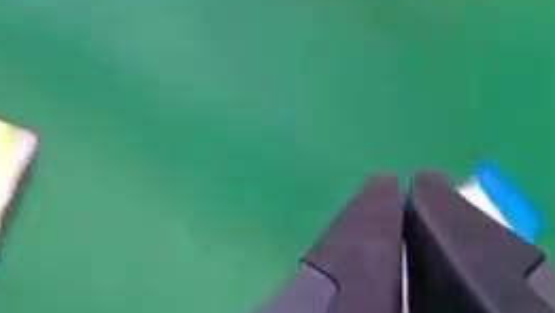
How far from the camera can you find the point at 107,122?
1.217ft

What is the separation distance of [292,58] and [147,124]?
0.083m

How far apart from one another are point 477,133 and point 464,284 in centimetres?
23.5

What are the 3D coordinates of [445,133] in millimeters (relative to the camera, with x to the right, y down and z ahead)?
(74, -10, 299)

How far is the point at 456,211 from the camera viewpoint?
0.284 ft

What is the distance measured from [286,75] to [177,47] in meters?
0.065

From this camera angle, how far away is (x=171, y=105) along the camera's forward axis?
35.8 cm

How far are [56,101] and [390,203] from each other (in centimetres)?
32.7

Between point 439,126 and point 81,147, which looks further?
point 81,147

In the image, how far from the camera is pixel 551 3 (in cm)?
29.1

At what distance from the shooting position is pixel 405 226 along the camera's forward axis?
3.43 inches

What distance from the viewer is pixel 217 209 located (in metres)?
0.335

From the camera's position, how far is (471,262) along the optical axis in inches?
2.85

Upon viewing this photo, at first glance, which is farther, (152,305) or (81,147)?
(81,147)

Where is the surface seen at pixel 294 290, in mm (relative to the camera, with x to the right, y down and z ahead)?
(2, 13, 69)

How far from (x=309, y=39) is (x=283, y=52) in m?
0.014

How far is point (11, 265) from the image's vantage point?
0.375m

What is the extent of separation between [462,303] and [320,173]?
9.77 inches

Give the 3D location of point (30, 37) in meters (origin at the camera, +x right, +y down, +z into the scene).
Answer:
(-0.140, -0.069, 0.403)

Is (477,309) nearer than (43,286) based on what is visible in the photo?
Yes

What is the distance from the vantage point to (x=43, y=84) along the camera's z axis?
1.288ft

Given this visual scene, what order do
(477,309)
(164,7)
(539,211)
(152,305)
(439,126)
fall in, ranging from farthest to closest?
(164,7) → (152,305) → (439,126) → (539,211) → (477,309)

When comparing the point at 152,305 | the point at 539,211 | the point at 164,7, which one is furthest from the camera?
the point at 164,7
